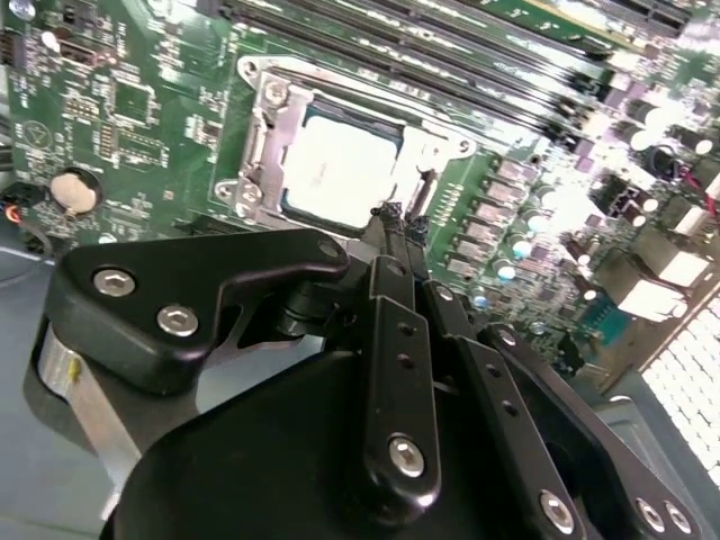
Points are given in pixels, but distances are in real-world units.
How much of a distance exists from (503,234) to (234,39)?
14.5cm

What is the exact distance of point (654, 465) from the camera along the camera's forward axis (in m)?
0.182

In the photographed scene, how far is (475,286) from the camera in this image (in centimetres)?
23.1

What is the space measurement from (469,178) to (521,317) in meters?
0.087

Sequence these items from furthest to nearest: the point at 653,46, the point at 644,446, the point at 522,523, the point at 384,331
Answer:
1. the point at 644,446
2. the point at 653,46
3. the point at 384,331
4. the point at 522,523

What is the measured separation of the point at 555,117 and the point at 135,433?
0.185 metres

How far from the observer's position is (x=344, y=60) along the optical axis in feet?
0.570

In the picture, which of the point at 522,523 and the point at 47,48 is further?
the point at 47,48

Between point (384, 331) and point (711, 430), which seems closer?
point (384, 331)

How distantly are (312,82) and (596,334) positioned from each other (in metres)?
0.193

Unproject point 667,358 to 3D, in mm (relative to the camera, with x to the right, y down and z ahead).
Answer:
(139, 41, 198)

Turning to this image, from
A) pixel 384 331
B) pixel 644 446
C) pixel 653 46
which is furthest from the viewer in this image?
pixel 644 446

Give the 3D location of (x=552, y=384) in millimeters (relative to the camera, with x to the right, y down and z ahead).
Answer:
(46, 28, 105)

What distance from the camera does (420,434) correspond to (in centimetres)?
6.6

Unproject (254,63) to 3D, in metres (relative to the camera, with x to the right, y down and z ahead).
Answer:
(-0.041, -0.081, 0.176)

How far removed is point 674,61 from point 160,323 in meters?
0.206

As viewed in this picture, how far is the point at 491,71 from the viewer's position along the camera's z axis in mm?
174

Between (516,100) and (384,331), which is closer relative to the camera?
(384,331)

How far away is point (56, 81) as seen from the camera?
18.4 cm

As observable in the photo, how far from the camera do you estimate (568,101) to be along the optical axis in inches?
6.98

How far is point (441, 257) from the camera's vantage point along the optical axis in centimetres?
22.2

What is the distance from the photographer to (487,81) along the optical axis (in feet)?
0.579
